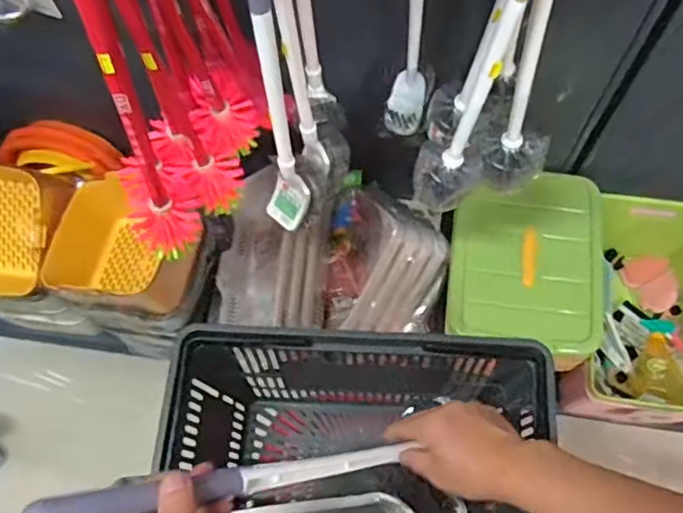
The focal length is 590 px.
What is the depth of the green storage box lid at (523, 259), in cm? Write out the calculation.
Edge pixels: (561, 174), (561, 370)
True span ≈ 36.2 cm
Span in pixels = 370 − 174 = 196 px
Depth = focal length × true span ÷ span in pixels = 590 × 36.2 ÷ 196 = 109.0 cm
